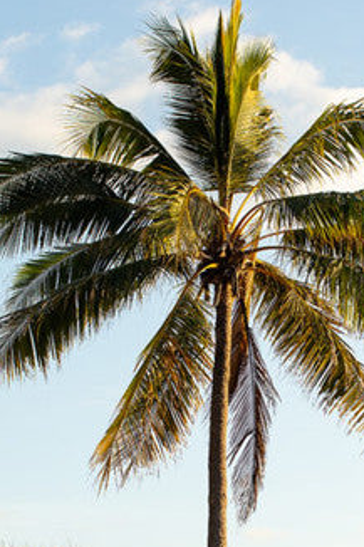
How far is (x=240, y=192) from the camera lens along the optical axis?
55.3 feet

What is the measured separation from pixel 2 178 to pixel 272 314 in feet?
14.6

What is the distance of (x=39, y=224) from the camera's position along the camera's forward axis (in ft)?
52.9

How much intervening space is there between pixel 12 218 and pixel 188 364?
11.2 ft

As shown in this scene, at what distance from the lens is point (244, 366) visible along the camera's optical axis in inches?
661

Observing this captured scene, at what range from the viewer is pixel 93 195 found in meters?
16.1

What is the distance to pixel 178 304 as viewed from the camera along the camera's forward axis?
1555 cm

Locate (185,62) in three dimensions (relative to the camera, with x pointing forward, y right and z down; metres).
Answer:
(17.00, 0.07, -3.23)

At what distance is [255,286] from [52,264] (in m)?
3.14

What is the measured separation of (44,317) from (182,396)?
7.50ft

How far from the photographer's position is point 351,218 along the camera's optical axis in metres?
14.9

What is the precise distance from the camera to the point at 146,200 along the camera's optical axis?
16202mm

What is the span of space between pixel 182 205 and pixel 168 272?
2.96 meters

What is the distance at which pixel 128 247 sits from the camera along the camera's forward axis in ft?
52.0

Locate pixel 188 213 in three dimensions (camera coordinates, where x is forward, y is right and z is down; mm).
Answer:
(13511, 90, -736)

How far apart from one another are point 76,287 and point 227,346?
7.64 ft

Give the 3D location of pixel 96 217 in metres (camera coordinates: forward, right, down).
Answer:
(16.15, -1.26, -0.82)

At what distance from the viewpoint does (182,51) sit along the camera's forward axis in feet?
55.7
